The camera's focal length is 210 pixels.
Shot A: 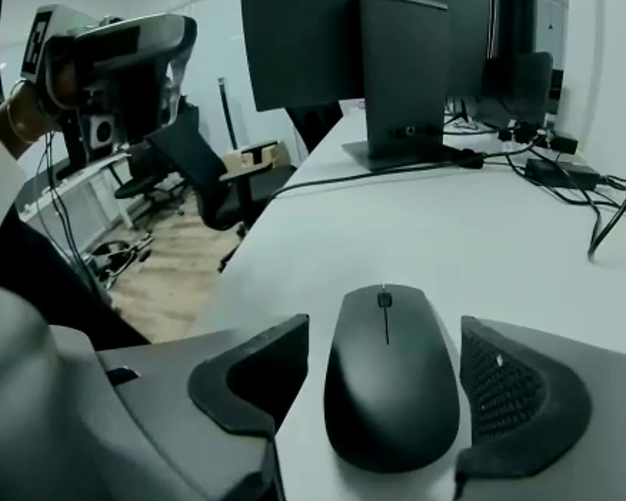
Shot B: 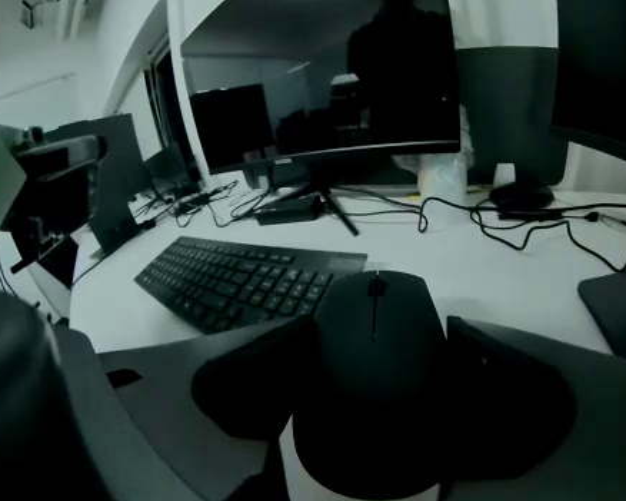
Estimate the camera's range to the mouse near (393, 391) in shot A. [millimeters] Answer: 84 millimetres.
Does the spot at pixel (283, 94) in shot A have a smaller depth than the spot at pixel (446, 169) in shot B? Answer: No.
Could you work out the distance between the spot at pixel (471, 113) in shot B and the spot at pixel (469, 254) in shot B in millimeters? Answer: 235 millimetres.
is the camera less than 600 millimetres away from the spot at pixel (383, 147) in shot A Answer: Yes.
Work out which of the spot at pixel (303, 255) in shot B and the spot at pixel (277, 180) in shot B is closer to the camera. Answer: The spot at pixel (303, 255) in shot B.
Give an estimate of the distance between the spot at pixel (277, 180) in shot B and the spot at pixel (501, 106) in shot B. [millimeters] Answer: 547 millimetres.
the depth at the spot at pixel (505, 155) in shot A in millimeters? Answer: 245 millimetres.
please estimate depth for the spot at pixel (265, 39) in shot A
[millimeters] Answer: 264 millimetres.
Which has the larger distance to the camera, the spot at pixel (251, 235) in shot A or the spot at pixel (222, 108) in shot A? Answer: The spot at pixel (222, 108) in shot A.
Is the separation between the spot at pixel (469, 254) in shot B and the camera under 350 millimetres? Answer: Yes.
